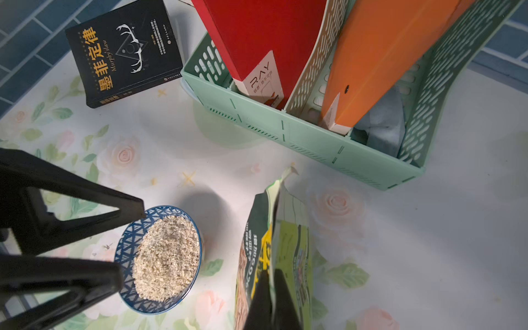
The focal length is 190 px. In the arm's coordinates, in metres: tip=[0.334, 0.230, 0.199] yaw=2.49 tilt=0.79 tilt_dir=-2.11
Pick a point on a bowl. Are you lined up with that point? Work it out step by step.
Bowl: at (145, 306)
Where the gripper would land if lowered straight down: (281, 250)
Gap right in the picture ≈ -0.166 m
Gap up in the picture ≈ -0.060 m
Picture right, in the arm's axes = (cos(yaw), sin(yaw)) = (cos(2.49), sin(2.49)) = (-0.795, 0.606)
Picture up, in the arm's axes = (-sin(yaw), cos(yaw)) = (-0.606, -0.795)
Move = gap right × picture right + gap up × picture up = -0.166 × (-0.795, 0.606) + (-0.060) × (-0.606, -0.795) = (0.168, -0.053) m
Target = tip + move = (0.334, 0.230) + (0.168, -0.053) = (0.502, 0.177) m
Distance to move = √(0.168² + (-0.053)²) = 0.176 m
Lined up (within 0.02 m)? 0.176 ≥ 0.02, so no
